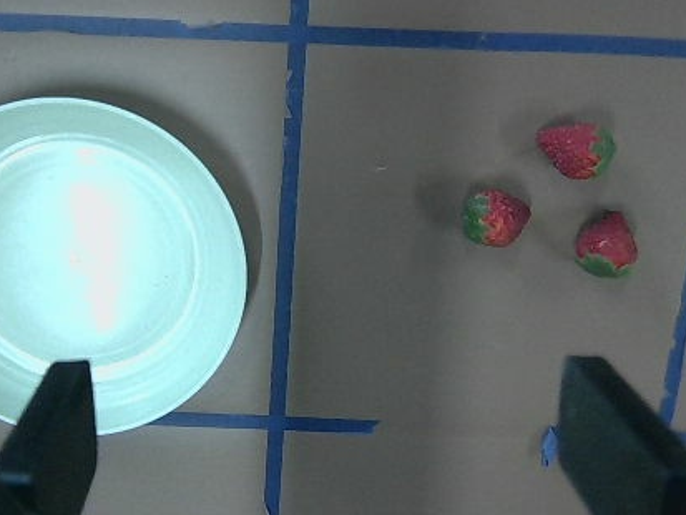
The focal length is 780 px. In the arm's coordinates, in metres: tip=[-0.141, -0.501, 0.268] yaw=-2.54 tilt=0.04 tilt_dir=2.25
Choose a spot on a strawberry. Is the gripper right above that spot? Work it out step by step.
Strawberry: pixel (578, 150)
Where the gripper would land: (299, 136)
Offset right in the image ≈ 0.145 m
Offset up in the image ≈ -0.004 m
Image right, in the arm's axes = (cos(yaw), sin(yaw)) = (cos(-2.54), sin(-2.54)) = (-0.824, -0.566)
Image up, in the arm's axes = (-sin(yaw), cos(yaw)) = (0.566, -0.824)
Move = offset right · image right + offset up · image up = 0.145 · (-0.824, -0.566) + (-0.004) · (0.566, -0.824) = (-0.122, -0.079) m
Target = tip + move = (-0.141, -0.501) + (-0.122, -0.079) = (-0.263, -0.580) m
Distance to move = √((-0.122)² + (-0.079)²) = 0.145 m
Lined up (within 0.02 m)? 0.145 ≥ 0.02, so no
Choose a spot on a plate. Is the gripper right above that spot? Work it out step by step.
Plate: pixel (62, 233)
Where the gripper would land: (299, 136)
Offset right in the image ≈ -0.136 m
Offset up in the image ≈ -0.053 m
Image right, in the arm's axes = (cos(yaw), sin(yaw)) = (cos(-2.54), sin(-2.54)) = (-0.824, -0.566)
Image up, in the arm's axes = (-sin(yaw), cos(yaw)) = (0.566, -0.824)
Move = offset right · image right + offset up · image up = -0.136 · (-0.824, -0.566) + (-0.053) · (0.566, -0.824) = (0.082, 0.121) m
Target = tip + move = (-0.141, -0.501) + (0.082, 0.121) = (-0.059, -0.380) m
Distance to move = √(0.082² + 0.121²) = 0.146 m
Lined up (within 0.02 m)? 0.146 ≥ 0.02, so no
